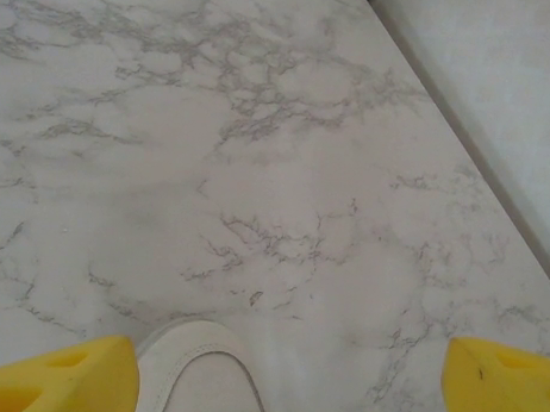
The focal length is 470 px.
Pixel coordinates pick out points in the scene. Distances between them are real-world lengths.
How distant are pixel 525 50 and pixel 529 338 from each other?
0.37 m

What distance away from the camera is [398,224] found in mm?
447

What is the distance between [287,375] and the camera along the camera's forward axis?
299 mm

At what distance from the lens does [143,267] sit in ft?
0.93

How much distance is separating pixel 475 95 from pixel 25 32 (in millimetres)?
563

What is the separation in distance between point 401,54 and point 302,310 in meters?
0.46

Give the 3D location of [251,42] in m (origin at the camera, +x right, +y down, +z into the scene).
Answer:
(-0.023, -0.162, 0.466)

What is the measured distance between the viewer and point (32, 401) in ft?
0.23

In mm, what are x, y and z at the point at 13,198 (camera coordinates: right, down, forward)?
(-146, -4, 261)

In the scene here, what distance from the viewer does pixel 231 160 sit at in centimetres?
36.9

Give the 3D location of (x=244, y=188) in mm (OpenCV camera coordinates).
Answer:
(-23, -13, 361)

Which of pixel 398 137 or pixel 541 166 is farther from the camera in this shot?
pixel 541 166

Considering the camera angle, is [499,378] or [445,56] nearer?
[499,378]

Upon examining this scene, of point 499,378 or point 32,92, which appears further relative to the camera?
point 32,92

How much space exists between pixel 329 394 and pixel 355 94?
33.7 centimetres

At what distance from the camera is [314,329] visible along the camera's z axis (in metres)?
0.33

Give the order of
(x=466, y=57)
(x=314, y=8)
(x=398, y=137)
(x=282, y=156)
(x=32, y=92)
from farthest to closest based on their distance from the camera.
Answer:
(x=466, y=57), (x=314, y=8), (x=398, y=137), (x=282, y=156), (x=32, y=92)

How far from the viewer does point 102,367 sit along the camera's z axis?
8.0cm

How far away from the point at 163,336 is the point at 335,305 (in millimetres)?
158

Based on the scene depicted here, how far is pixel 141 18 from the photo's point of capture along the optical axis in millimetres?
393

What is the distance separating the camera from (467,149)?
0.65 m

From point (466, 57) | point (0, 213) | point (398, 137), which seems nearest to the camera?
point (0, 213)

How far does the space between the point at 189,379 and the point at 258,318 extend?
0.319 ft
